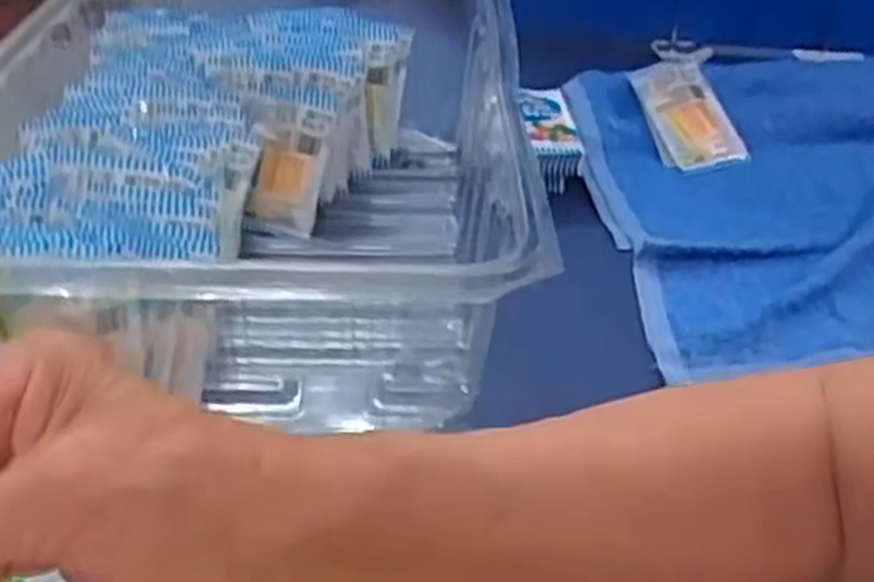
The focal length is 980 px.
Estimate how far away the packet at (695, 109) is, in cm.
78.9
